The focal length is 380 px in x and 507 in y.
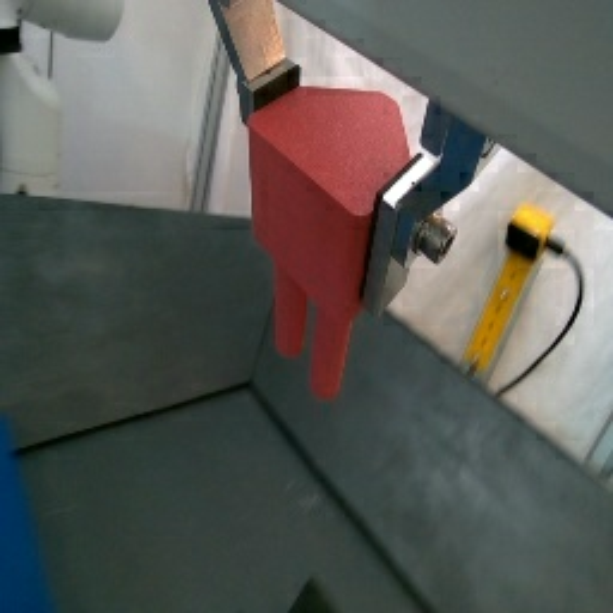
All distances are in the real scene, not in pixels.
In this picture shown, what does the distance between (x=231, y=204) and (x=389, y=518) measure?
0.725 m

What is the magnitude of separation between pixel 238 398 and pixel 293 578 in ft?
0.748

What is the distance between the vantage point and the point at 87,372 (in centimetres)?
42.7

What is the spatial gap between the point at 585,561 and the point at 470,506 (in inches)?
4.29

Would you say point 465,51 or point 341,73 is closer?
point 465,51

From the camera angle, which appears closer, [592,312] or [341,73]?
[592,312]

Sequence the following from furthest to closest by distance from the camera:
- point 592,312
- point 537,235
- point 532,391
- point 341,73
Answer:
point 341,73, point 532,391, point 592,312, point 537,235

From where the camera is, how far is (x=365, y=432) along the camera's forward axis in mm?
499

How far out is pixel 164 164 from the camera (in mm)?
1012

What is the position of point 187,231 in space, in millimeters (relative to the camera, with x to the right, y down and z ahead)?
(-163, -86, 548)

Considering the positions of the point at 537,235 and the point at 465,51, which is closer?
the point at 465,51

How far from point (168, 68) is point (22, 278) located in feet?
2.285

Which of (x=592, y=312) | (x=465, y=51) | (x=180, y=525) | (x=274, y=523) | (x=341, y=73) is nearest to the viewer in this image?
(x=465, y=51)

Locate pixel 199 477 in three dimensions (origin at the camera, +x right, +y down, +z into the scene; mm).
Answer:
(-115, 147, 434)

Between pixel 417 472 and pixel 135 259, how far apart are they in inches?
16.21

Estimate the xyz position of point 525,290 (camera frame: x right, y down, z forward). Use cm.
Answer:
(31.1, -1.9, 51.1)

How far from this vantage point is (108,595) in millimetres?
313

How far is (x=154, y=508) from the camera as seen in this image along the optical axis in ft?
1.261

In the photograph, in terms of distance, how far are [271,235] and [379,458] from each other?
15.10 inches

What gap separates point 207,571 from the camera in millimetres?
357

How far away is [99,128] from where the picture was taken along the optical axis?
88.6cm

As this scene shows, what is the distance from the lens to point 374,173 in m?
0.131

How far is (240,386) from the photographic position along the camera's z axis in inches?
22.88
